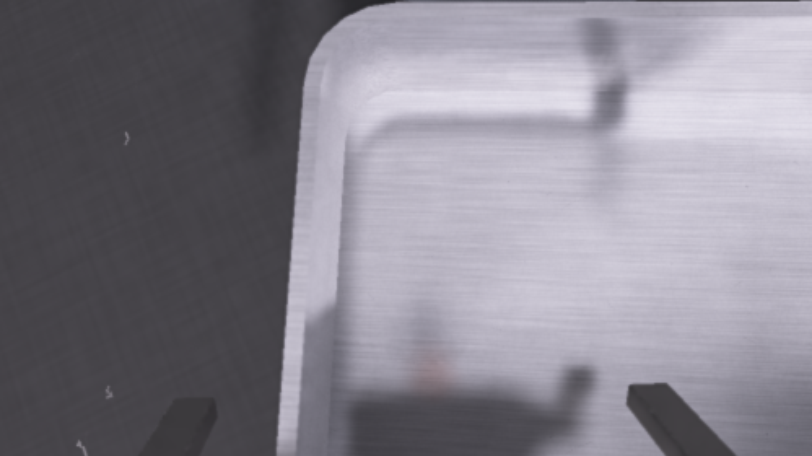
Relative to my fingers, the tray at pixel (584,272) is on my right.
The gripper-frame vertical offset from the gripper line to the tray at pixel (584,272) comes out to 19mm up.
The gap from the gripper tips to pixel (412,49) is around 103mm.
